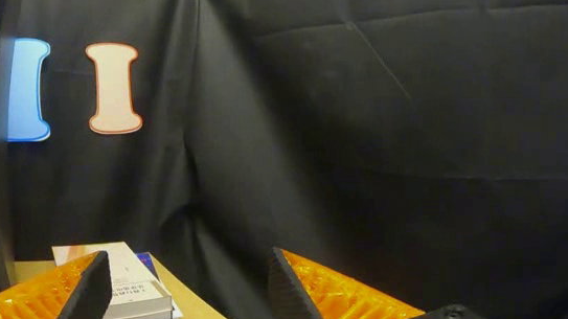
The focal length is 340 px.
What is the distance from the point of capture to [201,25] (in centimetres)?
102.1

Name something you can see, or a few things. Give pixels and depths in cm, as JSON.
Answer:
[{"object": "book", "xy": [136, 296], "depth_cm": 48.8}]

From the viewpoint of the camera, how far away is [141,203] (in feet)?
3.10

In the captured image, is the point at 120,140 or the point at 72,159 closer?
the point at 72,159

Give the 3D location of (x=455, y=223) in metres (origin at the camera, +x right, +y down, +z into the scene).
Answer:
(0.402, 0.173, 0.677)

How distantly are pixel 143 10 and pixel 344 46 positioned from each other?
2.158 feet

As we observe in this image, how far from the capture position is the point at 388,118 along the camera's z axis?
2.404ft

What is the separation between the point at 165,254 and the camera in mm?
1014

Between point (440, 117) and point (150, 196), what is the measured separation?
845 millimetres

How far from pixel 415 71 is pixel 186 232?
0.86m

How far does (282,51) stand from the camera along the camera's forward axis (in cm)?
86.1

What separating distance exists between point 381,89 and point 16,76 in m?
0.86

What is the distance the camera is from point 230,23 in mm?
954

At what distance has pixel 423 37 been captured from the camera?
661 millimetres

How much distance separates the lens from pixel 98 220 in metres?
0.83

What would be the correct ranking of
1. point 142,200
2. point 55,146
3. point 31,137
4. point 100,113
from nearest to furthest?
point 31,137, point 55,146, point 100,113, point 142,200

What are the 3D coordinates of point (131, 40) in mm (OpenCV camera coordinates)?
(-453, -412, 868)

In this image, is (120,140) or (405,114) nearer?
(405,114)
